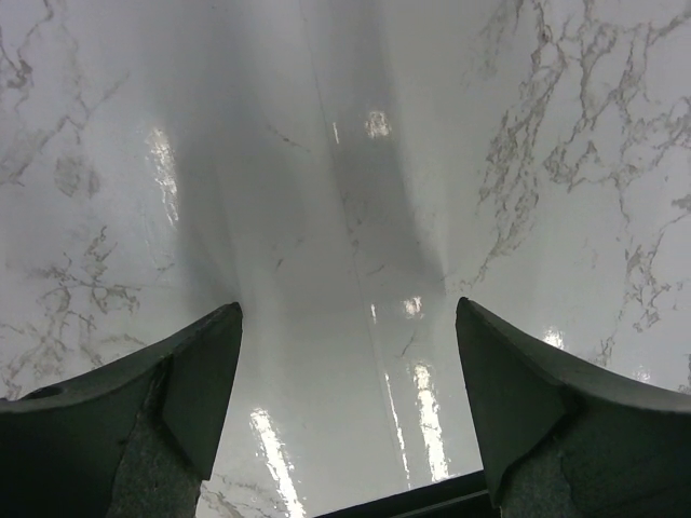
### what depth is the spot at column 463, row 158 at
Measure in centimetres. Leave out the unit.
14.5

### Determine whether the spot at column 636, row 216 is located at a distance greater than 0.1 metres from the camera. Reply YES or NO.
YES.

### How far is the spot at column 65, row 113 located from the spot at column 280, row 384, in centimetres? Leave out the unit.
11.6

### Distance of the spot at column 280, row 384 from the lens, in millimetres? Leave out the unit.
166

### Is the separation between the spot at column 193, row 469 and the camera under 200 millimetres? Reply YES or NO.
YES.

